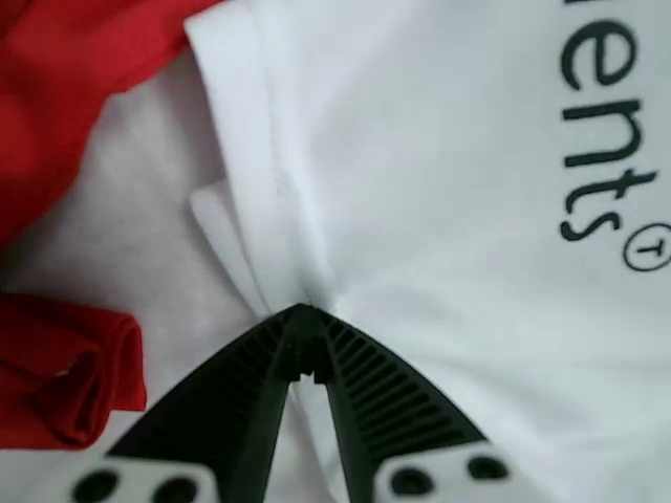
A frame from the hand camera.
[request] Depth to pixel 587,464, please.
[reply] Roughly 5.9 inches.
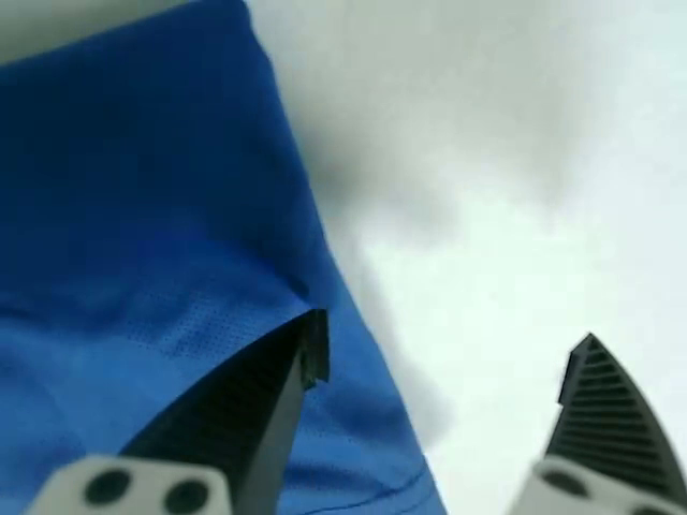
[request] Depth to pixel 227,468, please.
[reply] Roughly 3.1 inches.
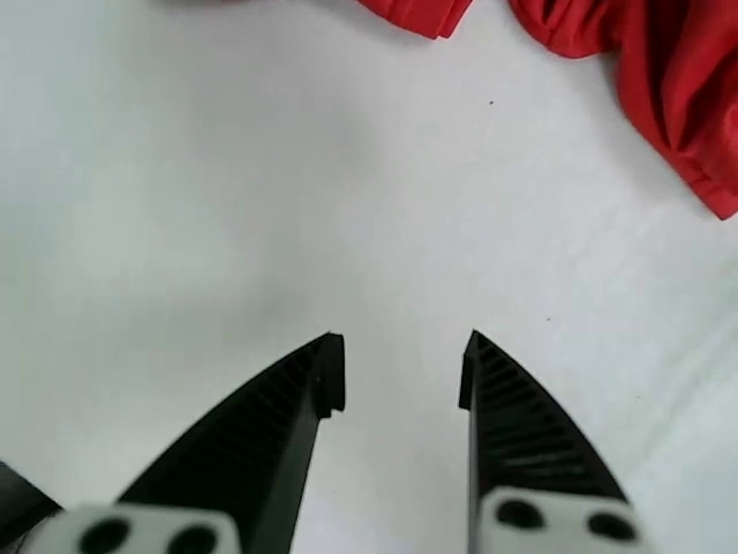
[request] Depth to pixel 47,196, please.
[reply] Roughly 8.4 inches.
